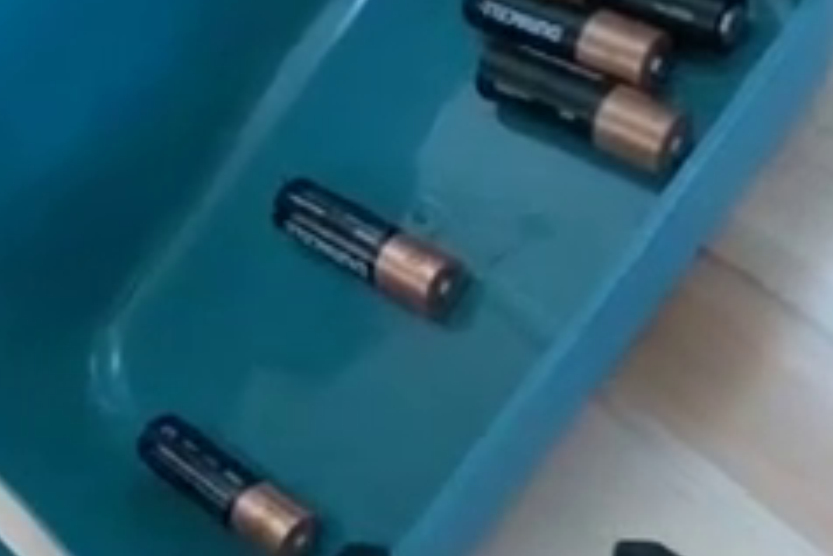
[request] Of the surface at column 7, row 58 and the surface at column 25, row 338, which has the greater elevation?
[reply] The surface at column 7, row 58 is higher.
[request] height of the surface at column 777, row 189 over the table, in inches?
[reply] It's 0.0 inches up.
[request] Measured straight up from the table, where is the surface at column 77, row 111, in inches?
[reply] It's 1.9 inches up.
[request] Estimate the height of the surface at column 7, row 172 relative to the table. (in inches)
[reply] It's 2.1 inches up.
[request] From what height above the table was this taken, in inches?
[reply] The camera is at 8.8 inches.
